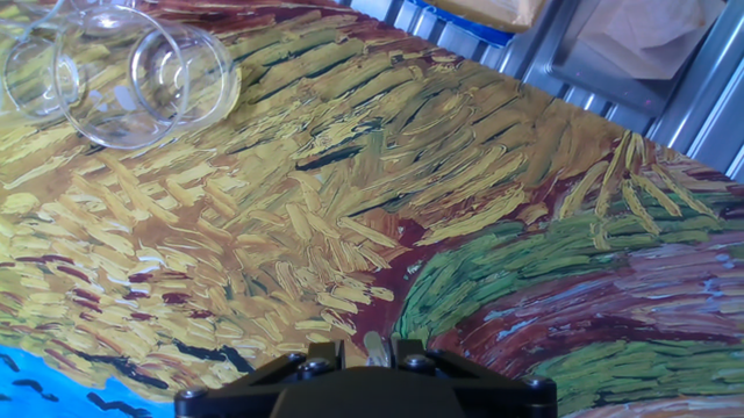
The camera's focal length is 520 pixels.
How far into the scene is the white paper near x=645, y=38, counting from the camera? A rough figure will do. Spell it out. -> thirty-four centimetres
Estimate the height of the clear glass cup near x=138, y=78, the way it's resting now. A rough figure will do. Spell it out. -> eleven centimetres
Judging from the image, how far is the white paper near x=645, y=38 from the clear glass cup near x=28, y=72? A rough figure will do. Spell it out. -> fifty centimetres
